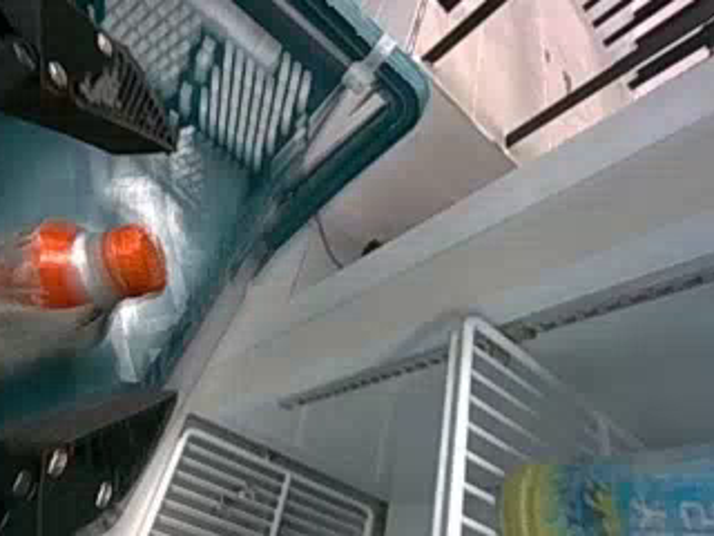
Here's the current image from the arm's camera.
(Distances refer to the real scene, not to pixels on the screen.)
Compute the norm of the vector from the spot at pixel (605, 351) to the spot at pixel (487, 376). 8.7 cm.
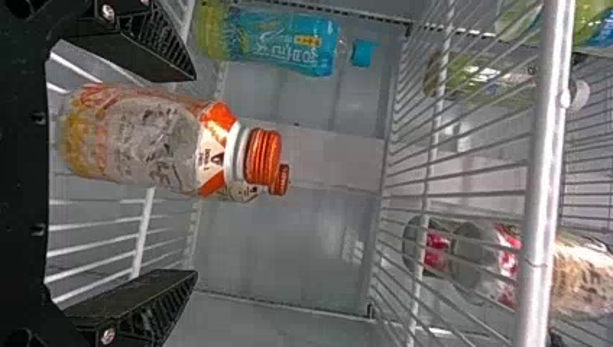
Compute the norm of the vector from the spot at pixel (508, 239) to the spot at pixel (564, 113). 9.0 cm.
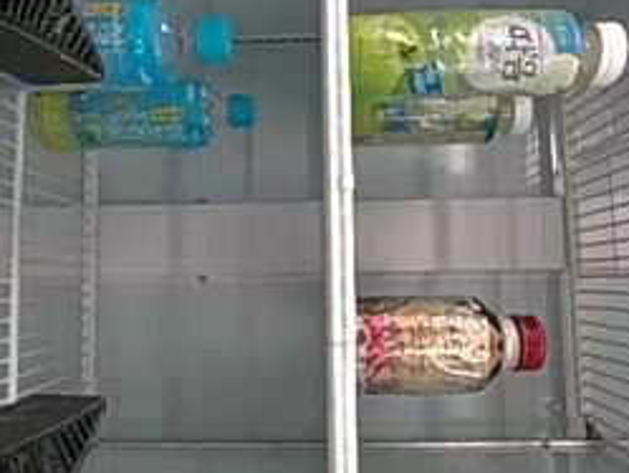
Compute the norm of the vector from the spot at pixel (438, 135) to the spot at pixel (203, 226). 29.3 cm.
